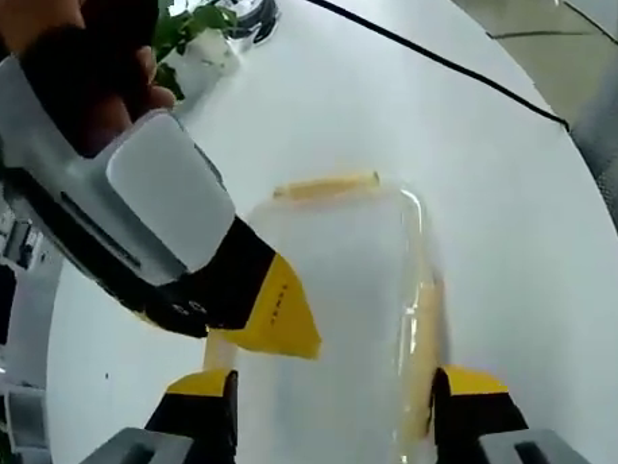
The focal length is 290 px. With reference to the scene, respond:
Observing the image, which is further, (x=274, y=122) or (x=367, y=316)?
(x=274, y=122)

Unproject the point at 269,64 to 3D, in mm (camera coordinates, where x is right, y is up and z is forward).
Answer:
(-84, 309, 464)

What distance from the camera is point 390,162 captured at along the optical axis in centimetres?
23.1

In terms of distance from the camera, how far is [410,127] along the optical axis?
0.780 feet

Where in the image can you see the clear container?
(343, 343)

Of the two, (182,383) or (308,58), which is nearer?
(182,383)

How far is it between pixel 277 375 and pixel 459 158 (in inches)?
8.78

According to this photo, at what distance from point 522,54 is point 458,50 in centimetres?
153.8

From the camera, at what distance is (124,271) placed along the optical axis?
0.108m

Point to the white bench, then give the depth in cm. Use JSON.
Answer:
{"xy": [491, 208], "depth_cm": 17.1}

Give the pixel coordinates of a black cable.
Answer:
[424,53]

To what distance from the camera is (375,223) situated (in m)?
0.214

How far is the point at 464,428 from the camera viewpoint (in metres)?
0.054

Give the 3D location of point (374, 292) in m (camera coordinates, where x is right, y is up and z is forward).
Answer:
(0.045, -0.042, 0.191)

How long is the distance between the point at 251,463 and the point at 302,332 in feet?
0.612

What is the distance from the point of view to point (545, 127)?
0.168m

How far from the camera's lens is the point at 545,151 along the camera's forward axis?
162 mm

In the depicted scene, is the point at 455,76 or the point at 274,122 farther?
the point at 274,122

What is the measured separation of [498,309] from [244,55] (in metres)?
0.685

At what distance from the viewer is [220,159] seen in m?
0.377
